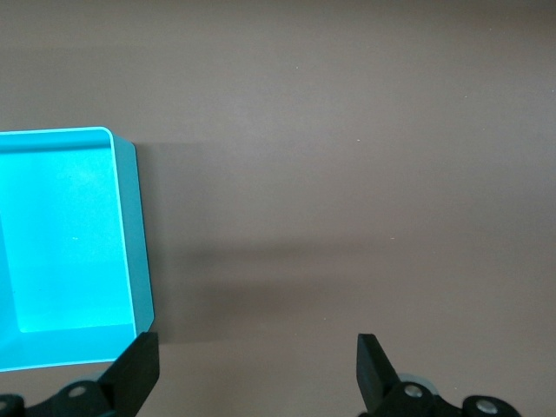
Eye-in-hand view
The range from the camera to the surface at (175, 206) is 549 mm.
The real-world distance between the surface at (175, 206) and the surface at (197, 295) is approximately 155 mm.
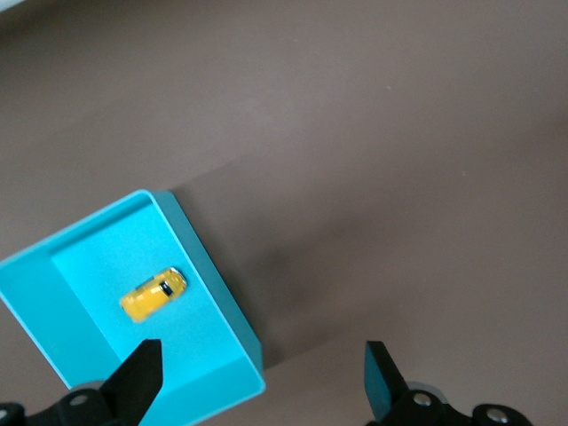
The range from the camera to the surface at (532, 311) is 579 mm.
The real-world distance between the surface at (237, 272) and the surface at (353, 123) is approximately 291 mm.
